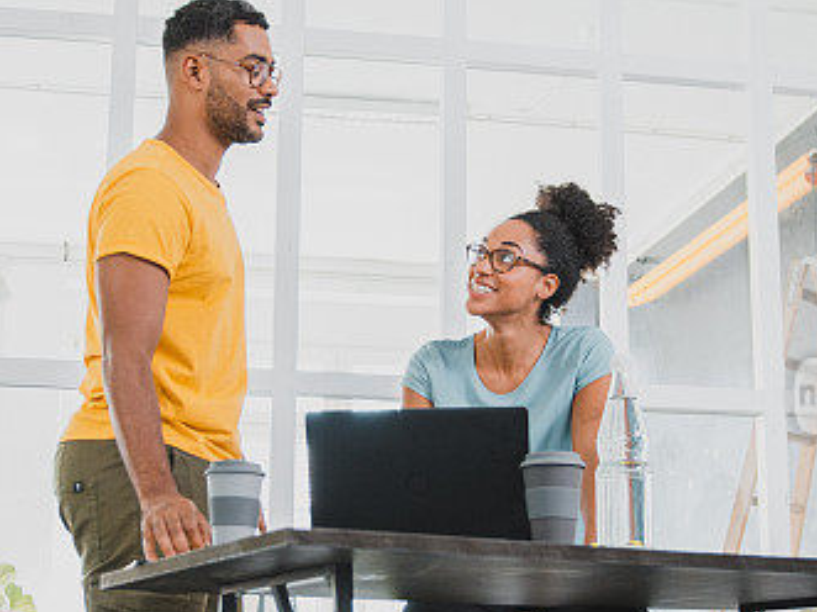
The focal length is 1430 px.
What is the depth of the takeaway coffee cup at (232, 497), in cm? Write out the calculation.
Opposite edges: (232, 459), (232, 542)
Actual span ≈ 10.0 cm
Apparent span = 542 - 459 = 83 px
Depth = focal length × actual span / apparent span = 1430 × 10.0 / 83 = 172.3 cm
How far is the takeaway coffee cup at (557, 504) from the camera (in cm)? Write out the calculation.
Opposite edges: (553, 452), (553, 544)
Actual span ≈ 11.5 cm
Apparent span = 544 - 452 = 92 px
Depth = focal length × actual span / apparent span = 1430 × 11.5 / 92 = 178.8 cm
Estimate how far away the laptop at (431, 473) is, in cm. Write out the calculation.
Opposite edges: (308, 473), (524, 473)
Actual span ≈ 30.7 cm
Apparent span = 524 - 308 = 216 px
Depth = focal length × actual span / apparent span = 1430 × 30.7 / 216 = 203.2 cm
